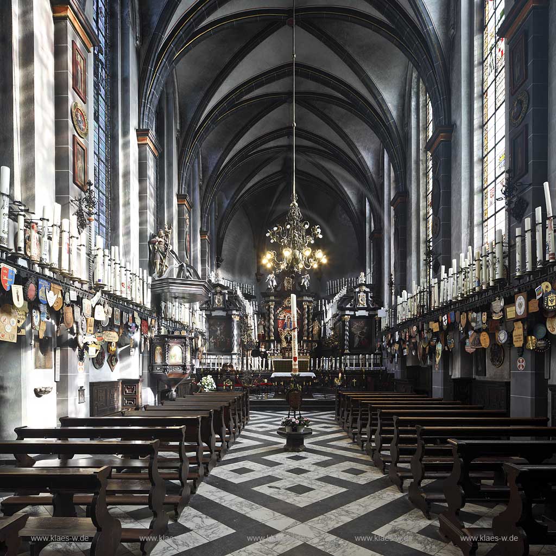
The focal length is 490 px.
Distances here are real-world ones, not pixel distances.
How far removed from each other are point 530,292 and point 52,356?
818 cm

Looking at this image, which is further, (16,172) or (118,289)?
(118,289)

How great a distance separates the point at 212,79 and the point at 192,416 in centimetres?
1757

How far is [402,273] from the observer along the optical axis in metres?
20.6

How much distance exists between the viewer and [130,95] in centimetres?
1505

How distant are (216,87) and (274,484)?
18.1 m

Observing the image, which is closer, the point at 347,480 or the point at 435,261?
the point at 347,480

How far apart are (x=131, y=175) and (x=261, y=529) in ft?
39.3

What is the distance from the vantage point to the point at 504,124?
11523mm

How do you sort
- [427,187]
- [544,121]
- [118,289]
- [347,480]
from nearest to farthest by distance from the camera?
1. [347,480]
2. [544,121]
3. [118,289]
4. [427,187]

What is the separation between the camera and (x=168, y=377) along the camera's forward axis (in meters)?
15.2

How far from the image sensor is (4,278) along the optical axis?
22.1 feet

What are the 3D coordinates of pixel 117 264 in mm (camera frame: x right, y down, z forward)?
(-3742, -317, 11531)

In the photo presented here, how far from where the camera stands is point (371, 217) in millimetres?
30641

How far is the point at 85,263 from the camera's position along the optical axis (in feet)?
31.7

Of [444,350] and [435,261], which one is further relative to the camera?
[435,261]

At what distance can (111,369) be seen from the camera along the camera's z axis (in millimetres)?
12836

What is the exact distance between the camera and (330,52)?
20766mm

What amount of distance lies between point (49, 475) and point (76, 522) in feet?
1.48

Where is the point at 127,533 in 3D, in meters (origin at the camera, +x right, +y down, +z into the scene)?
(-1.35, 2.30, 4.44)

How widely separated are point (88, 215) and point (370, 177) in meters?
18.8

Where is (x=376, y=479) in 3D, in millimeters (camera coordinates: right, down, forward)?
(1456, 2984, 7305)

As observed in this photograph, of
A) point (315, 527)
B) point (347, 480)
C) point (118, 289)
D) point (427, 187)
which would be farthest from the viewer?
point (427, 187)
